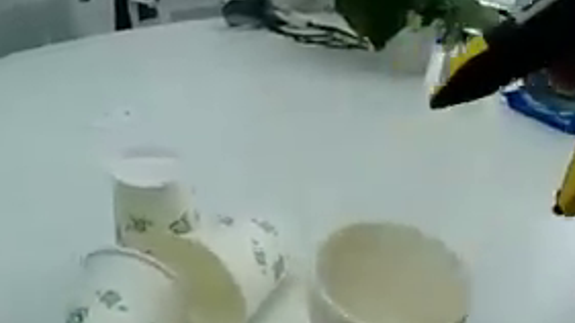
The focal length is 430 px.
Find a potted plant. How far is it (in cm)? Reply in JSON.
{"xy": [400, 1], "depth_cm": 71.8}
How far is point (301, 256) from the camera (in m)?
0.345
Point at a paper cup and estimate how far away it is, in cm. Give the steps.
Pixel: (232, 262)
Opposite edges: (209, 228), (253, 318)
Size in pixels = sqrt((253 - 209)^2 + (318 - 228)^2) = 100 px
True size: about 5.7 cm
Depth = focal length * true size / size in pixels = 430 * 5.7 / 100 = 24.5 cm
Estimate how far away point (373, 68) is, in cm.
84.3
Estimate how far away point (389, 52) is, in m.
0.834
